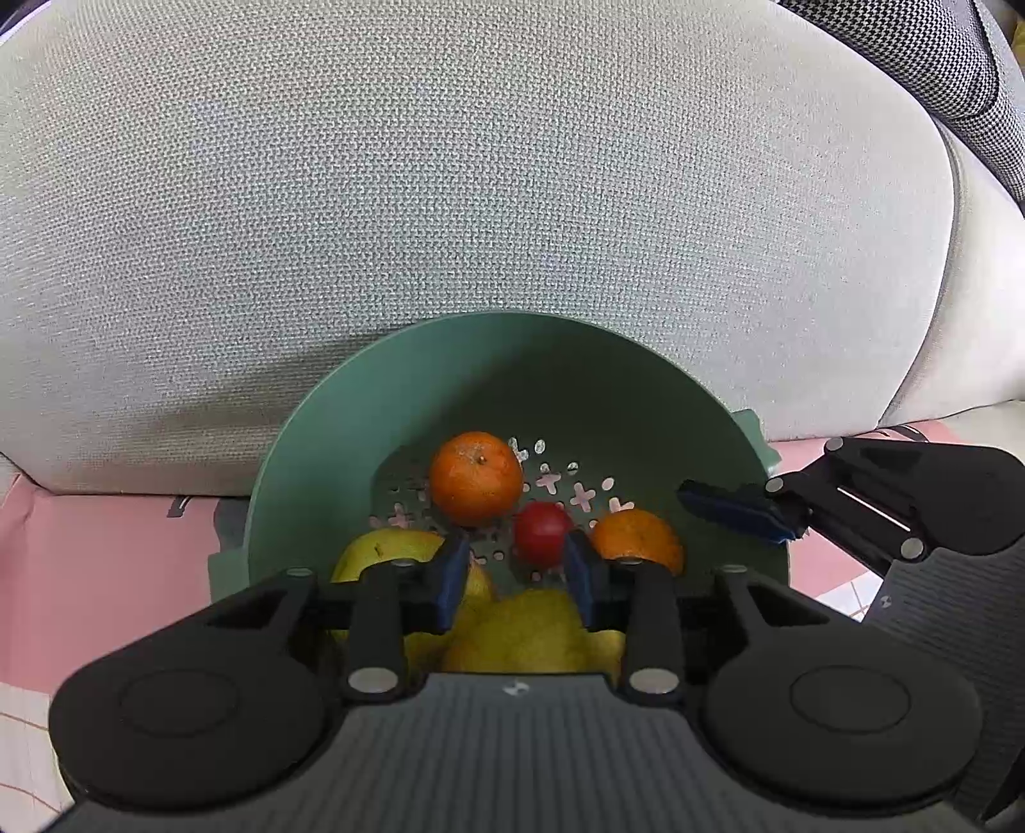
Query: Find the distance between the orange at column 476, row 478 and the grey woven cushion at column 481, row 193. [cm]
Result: approx. 12.3 cm
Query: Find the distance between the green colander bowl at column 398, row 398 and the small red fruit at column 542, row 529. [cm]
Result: approx. 8.5 cm
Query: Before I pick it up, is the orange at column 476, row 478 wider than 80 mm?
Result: no
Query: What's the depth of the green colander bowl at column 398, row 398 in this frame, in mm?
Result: approx. 206 mm
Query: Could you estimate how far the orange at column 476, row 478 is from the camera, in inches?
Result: approx. 8.3 in
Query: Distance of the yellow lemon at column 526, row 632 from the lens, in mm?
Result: approx. 127 mm
